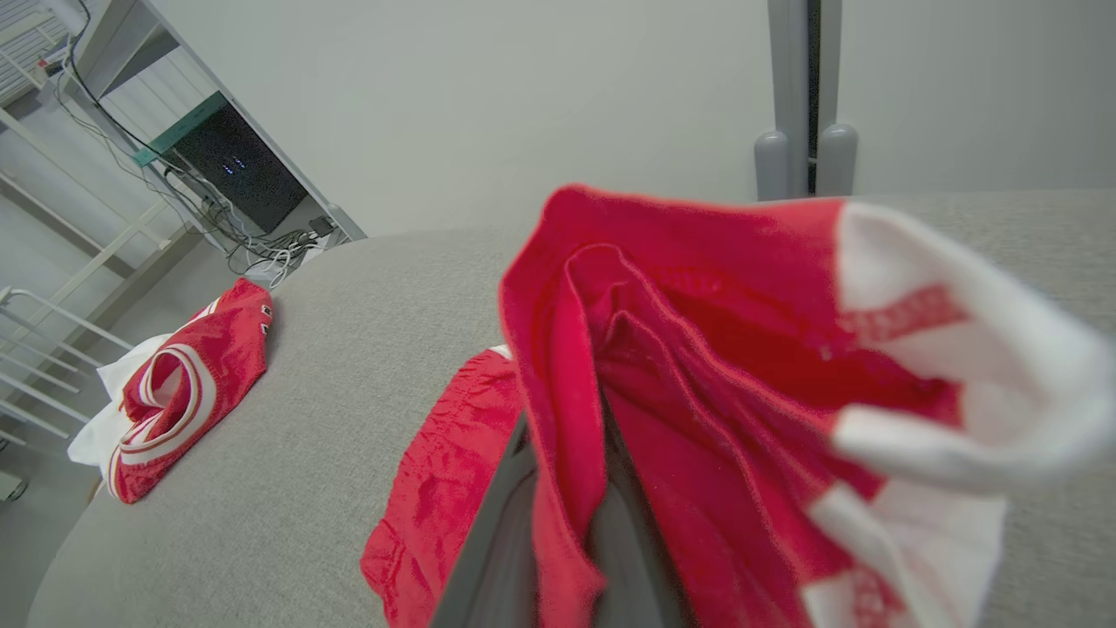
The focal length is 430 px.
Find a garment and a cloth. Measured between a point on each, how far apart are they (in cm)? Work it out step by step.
Garment: pixel (199, 373), depth ≈ 33.6 cm
Cloth: pixel (91, 447), depth ≈ 36.5 cm
Offset in the image plane ≈ 14.9 cm
Depth offset = 36.5 - 33.6 = 2.9 cm
Distance = √(offset in the image plane² + depth offset²) = √(14.9² + 2.9²) = 15.2 cm
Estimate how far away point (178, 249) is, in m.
2.074
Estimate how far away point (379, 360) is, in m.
0.318
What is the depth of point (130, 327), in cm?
181.2
